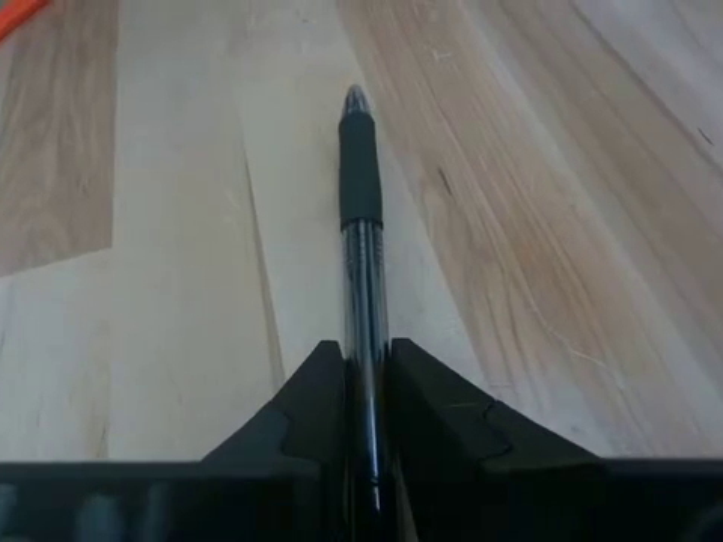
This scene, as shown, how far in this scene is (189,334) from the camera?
0.107 metres

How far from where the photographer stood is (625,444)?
0.315ft

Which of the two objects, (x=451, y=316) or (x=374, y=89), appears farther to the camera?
(x=374, y=89)

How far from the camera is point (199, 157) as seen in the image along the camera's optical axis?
13.2 cm

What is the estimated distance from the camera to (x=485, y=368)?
104mm

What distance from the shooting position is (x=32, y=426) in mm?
101

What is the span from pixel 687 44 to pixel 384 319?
0.120 meters

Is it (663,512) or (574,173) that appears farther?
(574,173)

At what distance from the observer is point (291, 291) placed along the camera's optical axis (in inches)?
4.34

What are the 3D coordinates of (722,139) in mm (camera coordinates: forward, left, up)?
(128, -88, 32)

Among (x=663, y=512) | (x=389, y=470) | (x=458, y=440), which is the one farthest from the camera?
(x=389, y=470)

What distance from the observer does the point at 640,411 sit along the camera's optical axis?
9.9 cm

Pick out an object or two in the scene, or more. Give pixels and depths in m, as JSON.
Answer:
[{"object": "black pen", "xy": [359, 226], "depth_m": 0.111}]

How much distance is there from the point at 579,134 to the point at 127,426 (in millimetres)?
130

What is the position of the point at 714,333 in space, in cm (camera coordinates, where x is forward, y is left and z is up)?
(10.5, -7.1, -1.3)

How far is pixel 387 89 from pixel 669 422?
0.350ft

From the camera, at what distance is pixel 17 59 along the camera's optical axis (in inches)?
6.30
